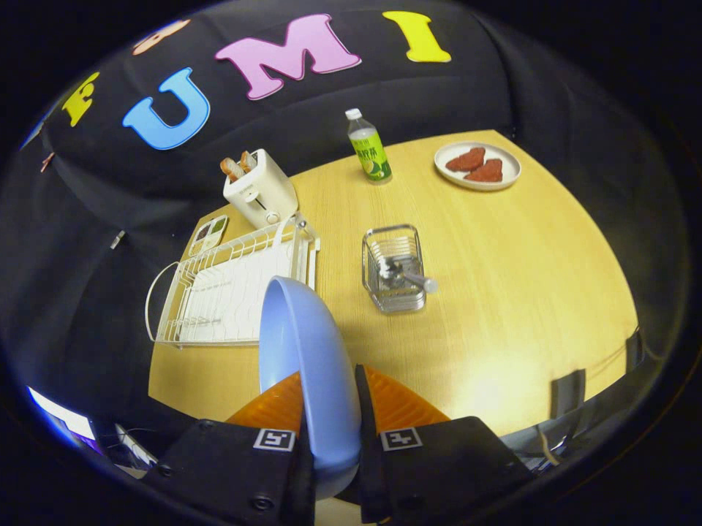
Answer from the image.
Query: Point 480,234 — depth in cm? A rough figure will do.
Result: 36
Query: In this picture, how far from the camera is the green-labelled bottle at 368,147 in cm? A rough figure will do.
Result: 43
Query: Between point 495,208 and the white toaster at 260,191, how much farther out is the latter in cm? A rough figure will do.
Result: 9
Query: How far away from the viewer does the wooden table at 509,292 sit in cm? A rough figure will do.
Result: 29
